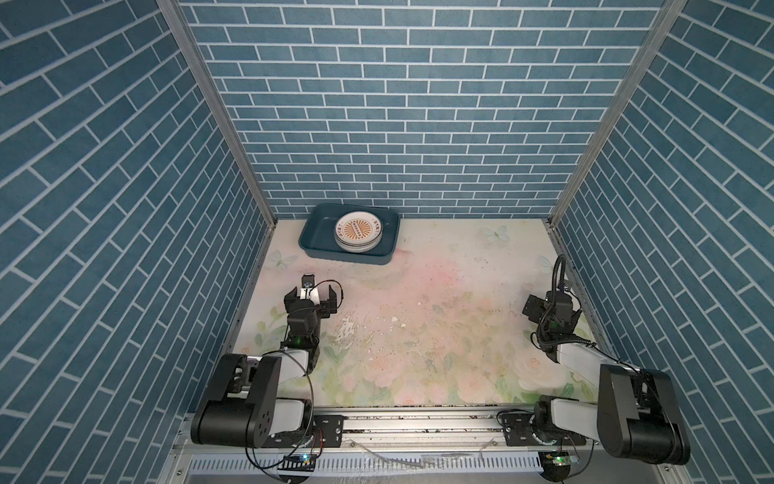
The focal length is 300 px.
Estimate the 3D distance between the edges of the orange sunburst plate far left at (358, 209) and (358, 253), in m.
0.193
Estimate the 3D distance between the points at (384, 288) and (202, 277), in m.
0.547
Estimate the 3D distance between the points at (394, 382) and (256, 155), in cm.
89.6
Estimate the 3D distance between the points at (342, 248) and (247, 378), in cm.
65.9
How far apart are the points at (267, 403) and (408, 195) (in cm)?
89.3
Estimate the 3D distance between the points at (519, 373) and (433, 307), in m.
0.313
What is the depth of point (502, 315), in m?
0.971
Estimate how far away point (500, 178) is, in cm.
112.7
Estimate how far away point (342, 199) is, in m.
1.216
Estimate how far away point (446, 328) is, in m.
0.939
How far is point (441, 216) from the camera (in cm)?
127.5
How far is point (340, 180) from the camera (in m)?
1.146
